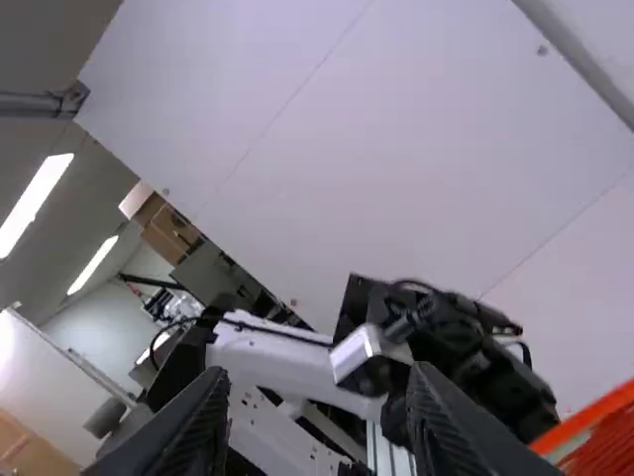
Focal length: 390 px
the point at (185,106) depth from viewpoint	818 mm
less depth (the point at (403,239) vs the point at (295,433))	the point at (295,433)
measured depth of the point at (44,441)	3558 mm
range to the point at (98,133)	853 mm
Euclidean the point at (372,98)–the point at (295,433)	625 mm
